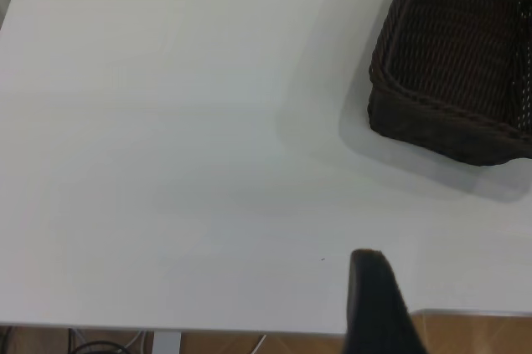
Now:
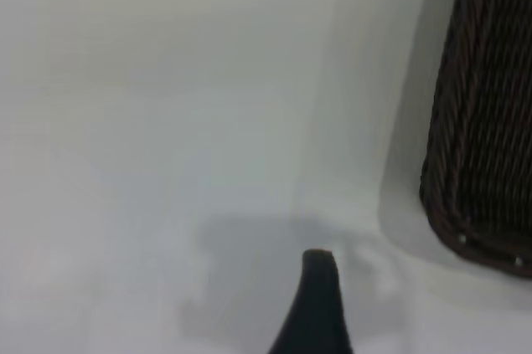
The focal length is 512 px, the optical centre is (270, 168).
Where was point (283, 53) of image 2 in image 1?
[286, 12]
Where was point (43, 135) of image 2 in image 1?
[110, 35]
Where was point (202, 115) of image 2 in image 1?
[225, 39]
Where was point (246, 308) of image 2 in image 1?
[239, 159]
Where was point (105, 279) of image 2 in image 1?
[138, 127]
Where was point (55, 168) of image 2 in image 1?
[115, 55]
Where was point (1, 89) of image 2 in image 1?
[87, 4]
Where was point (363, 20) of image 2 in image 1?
[342, 2]
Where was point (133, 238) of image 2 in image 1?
[163, 104]
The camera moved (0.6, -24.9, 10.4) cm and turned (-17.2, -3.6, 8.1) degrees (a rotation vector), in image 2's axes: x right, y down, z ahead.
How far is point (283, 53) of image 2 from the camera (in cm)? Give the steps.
Same point in image 1: (286, 12)
Lens distortion: small
With the camera's turn undone = (286, 12) rotated by (17.2, 3.6, -8.1) degrees = (286, -183)
Disparity in y = -183 - 53 = -236 px
Pixels from centre = -183 - 168 = -351 px
Depth = (focal length · move down - pixels from centre · move ahead) / disparity = (512 · (-24.9) - (-351) · 10.4) / (-236) = (-12748.8 - (-3650.4)) / (-236) = -9098.4 / (-236) = 38.6 cm
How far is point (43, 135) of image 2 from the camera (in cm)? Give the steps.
Same point in image 1: (110, 35)
Lens distortion: small
With the camera's turn undone = (110, 35) rotated by (17.2, 3.6, -8.1) degrees = (96, -118)
Disparity in y = -118 - 135 = -253 px
Pixels from centre = -118 - 168 = -286 px
Depth = (focal length · move down - pixels from centre · move ahead) / disparity = (512 · (-24.9) - (-286) · 10.4) / (-253) = (-12748.8 - (-2974.4)) / (-253) = -9774.4 / (-253) = 38.6 cm
